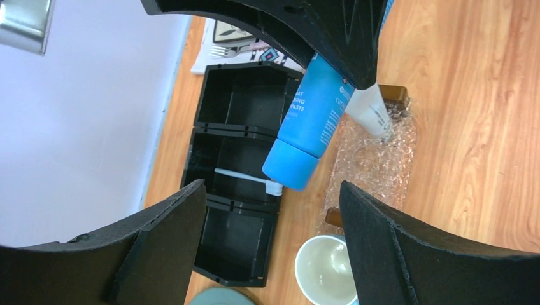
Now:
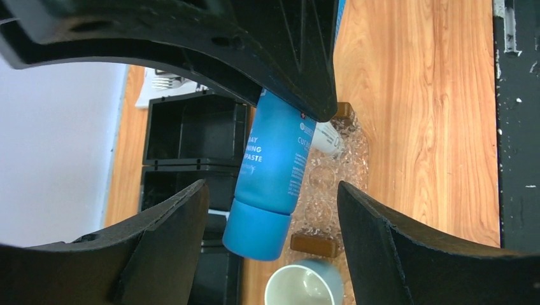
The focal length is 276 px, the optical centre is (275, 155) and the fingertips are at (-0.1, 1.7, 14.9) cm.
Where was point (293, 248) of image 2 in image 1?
[328, 221]
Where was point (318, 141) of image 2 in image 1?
[369, 121]
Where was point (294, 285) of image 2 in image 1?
[322, 258]
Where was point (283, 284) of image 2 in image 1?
[312, 256]
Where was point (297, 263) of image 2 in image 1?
[330, 235]
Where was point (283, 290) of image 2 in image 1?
[311, 261]
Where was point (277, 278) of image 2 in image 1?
[307, 248]
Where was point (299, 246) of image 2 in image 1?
[334, 220]
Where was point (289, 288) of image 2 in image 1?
[317, 260]
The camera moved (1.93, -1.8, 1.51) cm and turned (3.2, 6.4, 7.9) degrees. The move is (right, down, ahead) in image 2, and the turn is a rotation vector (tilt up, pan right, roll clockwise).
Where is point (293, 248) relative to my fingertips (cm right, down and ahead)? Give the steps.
Same point in image 1: (328, 221)
Lens distortion: small
Corrected for the turn = (328, 221) rotated by (-3.2, -6.4, -7.9) degrees = (307, 230)
Shift in y = 230 − 248 = -18 px
Pixels from centre = 230 − 155 = 75 px
Depth = (focal length × move down − pixels from centre × move ahead) ÷ shift = (276 × (-1.8) − 75 × 1.51) ÷ (-18) = (-496.8 − 113.25) ÷ (-18) = -610.05 ÷ (-18) = 33.9 cm
Right of the camera = (x − centre x) × depth ÷ focal length = (293 − 275) × 33.9 ÷ 276 = 2.2 cm
Down from the camera = (y − centre y) × depth ÷ focal length = (248 − 155) × 33.9 ÷ 276 = 11.4 cm
From the fingertips = (right, down, depth) − fingertips = (2.2, 11.4, 33.9) − (-0.1, 1.7, 14.9) = (2.3, 9.7, 19.0) cm
Is that point where the fingertips would close? no
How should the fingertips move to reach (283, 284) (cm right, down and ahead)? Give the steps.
Same point in image 1: (312, 256)
Lens distortion: small, but the shift is too small to rely on once the turn is undone
Depth by eye ≈ 34.0 cm
Right of the camera ≈ 1.1 cm
Down from the camera ≈ 16.1 cm
From the fingertips = (right, down, depth) − fingertips = (1.1, 16.1, 34.0) − (-0.1, 1.7, 14.9) = (1.2, 14.4, 19.1) cm
Is that point where the fingertips would close? no
